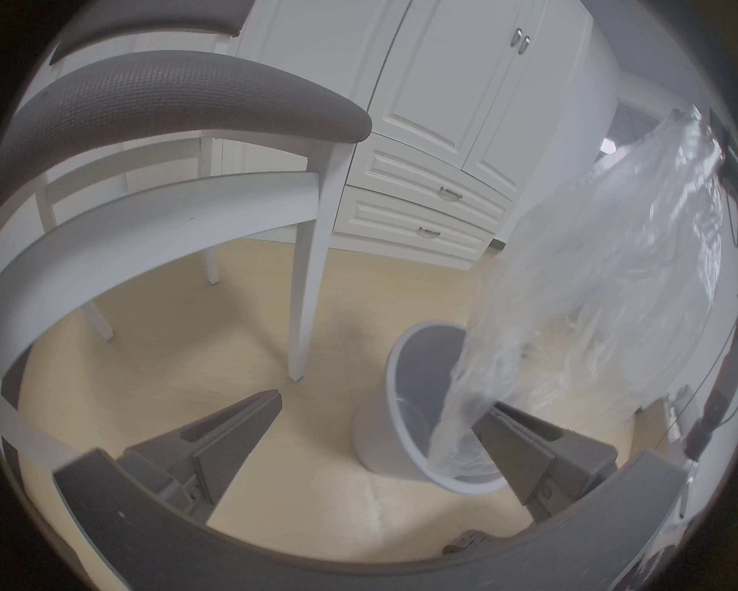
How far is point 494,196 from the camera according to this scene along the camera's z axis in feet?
2.387

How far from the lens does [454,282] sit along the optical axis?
91.4 cm

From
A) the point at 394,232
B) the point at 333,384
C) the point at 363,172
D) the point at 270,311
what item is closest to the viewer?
the point at 333,384

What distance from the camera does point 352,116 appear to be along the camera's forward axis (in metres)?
0.097

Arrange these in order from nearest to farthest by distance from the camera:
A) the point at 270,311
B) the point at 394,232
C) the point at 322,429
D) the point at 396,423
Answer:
1. the point at 396,423
2. the point at 322,429
3. the point at 270,311
4. the point at 394,232

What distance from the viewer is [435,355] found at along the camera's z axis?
32.5cm

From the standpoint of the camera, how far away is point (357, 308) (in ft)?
1.947

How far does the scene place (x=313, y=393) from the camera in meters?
0.376

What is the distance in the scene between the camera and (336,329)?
51.3 centimetres

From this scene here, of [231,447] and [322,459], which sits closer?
[231,447]

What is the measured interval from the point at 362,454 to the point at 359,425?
0.062 metres

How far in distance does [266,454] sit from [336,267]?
0.585 m

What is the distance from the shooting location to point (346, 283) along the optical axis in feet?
2.167

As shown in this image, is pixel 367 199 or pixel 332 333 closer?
pixel 332 333

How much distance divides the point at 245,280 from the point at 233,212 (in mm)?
514

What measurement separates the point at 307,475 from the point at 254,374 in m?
0.217

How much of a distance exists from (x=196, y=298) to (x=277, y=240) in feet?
1.205

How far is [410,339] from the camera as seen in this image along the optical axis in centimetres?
25.5

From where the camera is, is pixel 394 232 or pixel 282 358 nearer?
pixel 282 358

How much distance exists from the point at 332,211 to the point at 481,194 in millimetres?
822

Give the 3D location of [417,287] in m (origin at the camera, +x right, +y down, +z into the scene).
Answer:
(0.192, -0.038, 0.774)

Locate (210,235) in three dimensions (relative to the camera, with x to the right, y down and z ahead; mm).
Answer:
(-90, -35, 93)

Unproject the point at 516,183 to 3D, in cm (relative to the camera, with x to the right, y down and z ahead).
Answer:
(66.8, -51.4, 69.3)
